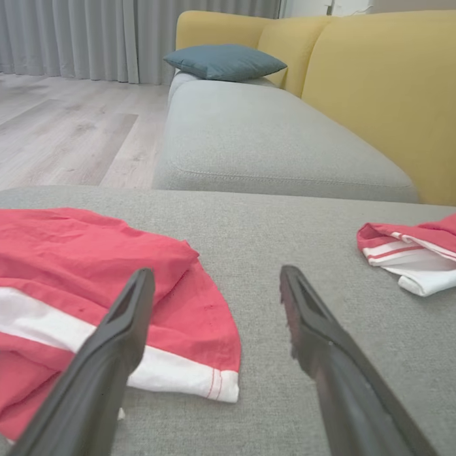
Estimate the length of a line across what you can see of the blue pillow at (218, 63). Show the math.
True span ≈ 61.5 cm
Endpoints: (167, 63), (284, 63)
Span in pixels = 284 − 167 = 117 px
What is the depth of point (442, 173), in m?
0.659
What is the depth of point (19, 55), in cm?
312.8
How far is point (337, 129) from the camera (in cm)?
89.8
